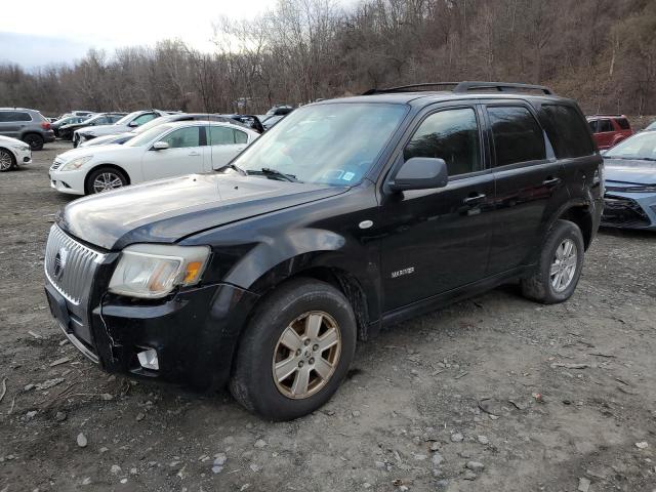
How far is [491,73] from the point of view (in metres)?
48.2

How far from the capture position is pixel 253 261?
8.79 feet

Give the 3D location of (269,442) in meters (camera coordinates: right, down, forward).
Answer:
(-0.32, 1.07, 2.86)

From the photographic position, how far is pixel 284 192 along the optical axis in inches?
125

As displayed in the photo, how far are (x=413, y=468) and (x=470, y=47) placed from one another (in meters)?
58.1

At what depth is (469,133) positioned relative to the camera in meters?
3.90

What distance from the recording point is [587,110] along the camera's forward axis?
3575cm

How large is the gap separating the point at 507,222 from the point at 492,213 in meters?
0.25

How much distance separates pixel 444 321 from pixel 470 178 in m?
1.32

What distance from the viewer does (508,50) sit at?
165 ft

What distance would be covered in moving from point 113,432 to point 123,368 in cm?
56

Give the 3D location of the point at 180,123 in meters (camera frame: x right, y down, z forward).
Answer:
(-3.02, -2.51, 10.78)

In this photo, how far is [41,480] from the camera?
2564 mm

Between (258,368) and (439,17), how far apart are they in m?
70.4

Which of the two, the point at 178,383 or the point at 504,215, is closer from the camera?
the point at 178,383

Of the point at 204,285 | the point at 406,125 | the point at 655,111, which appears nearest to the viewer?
the point at 204,285

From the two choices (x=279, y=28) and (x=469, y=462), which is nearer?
(x=469, y=462)

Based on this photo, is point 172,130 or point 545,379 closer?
point 545,379

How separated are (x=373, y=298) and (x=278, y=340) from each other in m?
0.74

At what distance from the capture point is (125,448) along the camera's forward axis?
2809 millimetres

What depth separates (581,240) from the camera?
498 centimetres

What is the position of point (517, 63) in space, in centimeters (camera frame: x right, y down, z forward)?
(1761, -1704, 4897)

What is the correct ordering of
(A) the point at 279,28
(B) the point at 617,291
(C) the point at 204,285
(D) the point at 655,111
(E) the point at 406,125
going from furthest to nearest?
(A) the point at 279,28 > (D) the point at 655,111 > (B) the point at 617,291 > (E) the point at 406,125 > (C) the point at 204,285
